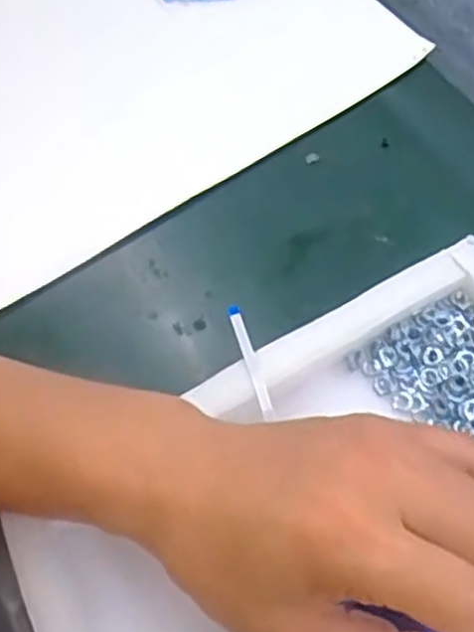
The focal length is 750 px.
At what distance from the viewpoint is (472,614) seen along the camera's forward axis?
9.99 inches

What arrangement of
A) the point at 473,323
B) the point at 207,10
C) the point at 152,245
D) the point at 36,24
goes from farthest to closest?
the point at 36,24, the point at 207,10, the point at 152,245, the point at 473,323

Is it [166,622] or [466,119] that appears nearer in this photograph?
[166,622]

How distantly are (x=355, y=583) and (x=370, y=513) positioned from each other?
0.072 feet

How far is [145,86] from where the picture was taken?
995mm

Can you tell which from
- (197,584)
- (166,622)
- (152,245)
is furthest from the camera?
(152,245)

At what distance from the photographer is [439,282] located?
0.42m

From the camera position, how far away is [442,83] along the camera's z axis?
51.6 cm

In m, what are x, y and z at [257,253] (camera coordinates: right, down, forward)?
(0.013, -0.040, 0.483)

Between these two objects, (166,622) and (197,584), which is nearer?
(197,584)

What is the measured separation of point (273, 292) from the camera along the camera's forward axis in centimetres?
48.2

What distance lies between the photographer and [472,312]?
41.5 cm

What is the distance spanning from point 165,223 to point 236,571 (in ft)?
0.80

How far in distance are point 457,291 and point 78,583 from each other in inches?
9.54

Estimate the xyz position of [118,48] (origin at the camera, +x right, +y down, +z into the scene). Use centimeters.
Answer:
(-15.0, -33.9, 92.4)

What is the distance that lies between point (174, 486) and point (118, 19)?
2.491ft

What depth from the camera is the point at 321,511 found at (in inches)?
10.34

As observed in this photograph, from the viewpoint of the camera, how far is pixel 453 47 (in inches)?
21.13

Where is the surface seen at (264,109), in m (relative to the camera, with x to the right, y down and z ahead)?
(0.039, -0.285, 1.017)

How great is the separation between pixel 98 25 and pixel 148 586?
2.362 feet

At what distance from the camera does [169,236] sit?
0.47m

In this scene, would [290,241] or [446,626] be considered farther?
[290,241]

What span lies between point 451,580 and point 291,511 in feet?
0.18
